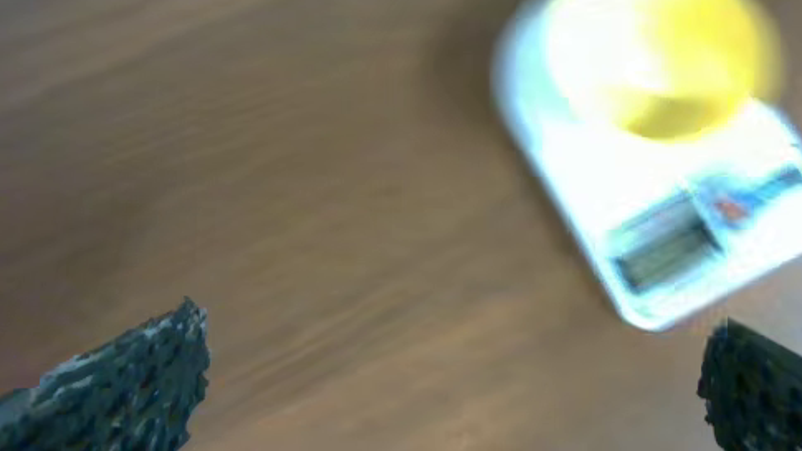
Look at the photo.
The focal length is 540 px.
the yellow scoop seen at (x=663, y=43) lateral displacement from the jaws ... 0.13 meters to the right
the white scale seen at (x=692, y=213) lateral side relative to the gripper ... right
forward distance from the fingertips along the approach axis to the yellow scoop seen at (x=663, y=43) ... 0.27 meters
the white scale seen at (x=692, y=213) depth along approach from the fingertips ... 0.21 meters
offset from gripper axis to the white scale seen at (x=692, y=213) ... 0.14 meters to the right; 0.11 meters down
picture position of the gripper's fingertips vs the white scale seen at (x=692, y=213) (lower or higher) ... lower
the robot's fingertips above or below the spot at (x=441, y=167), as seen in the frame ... below
